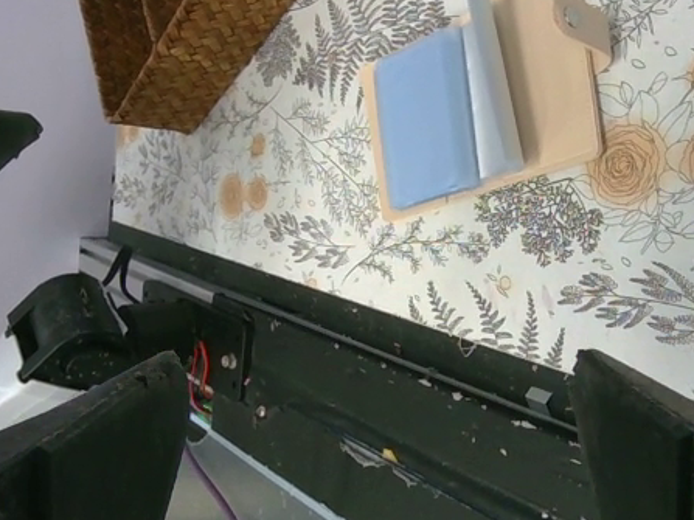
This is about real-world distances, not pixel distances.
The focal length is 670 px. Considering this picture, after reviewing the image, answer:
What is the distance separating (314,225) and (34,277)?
0.49 meters

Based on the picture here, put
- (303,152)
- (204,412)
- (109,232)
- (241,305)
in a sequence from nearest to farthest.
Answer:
(303,152) → (241,305) → (204,412) → (109,232)

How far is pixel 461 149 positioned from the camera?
1.246 ft

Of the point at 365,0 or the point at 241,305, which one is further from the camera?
the point at 241,305

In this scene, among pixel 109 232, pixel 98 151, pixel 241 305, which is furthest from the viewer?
pixel 98 151

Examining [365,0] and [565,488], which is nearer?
[565,488]

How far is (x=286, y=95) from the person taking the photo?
1.729 feet

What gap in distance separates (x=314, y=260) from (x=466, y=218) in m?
0.15

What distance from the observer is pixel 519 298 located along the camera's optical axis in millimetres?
362

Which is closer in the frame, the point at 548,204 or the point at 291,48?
the point at 548,204

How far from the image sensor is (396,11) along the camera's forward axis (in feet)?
1.43

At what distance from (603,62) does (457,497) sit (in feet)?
0.83

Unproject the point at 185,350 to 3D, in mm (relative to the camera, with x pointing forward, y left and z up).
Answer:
(603, 143, -80)

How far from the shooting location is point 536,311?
0.35 meters

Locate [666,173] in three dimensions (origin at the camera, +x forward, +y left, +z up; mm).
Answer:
(301, -147, 40)

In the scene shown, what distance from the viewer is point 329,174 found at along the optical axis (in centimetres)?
48.7

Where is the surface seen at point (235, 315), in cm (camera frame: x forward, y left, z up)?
(57.4, 9.4, -4.8)

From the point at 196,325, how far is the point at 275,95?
21.7 centimetres

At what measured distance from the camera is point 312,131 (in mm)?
502

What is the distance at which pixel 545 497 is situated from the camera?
1.138ft

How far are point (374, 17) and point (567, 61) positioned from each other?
0.16 m

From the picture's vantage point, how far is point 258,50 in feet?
1.82

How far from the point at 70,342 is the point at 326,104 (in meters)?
0.26
